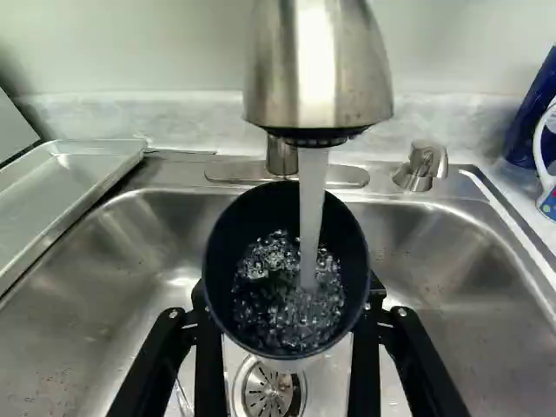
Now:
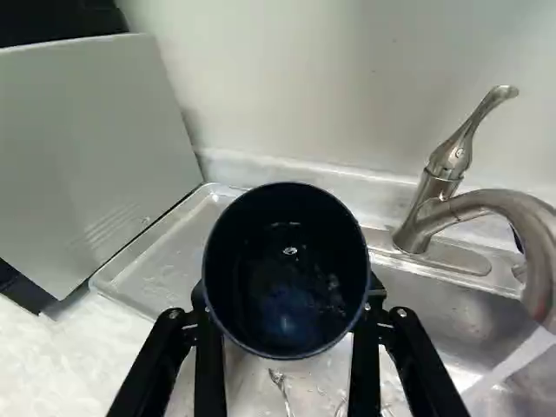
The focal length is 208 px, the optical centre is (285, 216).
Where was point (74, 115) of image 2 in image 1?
out of view
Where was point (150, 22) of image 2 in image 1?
out of view
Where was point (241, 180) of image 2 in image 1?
[92, 131]
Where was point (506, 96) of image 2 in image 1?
out of view
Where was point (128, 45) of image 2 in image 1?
out of view
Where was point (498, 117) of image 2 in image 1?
out of view
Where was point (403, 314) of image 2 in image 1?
on the gripper
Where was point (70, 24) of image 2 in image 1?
out of view
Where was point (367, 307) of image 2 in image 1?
on the gripper
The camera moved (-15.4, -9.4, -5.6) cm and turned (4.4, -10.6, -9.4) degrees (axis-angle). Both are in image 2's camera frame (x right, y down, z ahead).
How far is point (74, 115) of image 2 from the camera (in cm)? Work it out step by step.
Same point in image 1: out of view, so can't triangulate
Depth ≈ 26.7 cm
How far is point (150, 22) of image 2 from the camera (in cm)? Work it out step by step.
Same point in image 1: out of view, so can't triangulate
Depth ≈ 39.1 cm
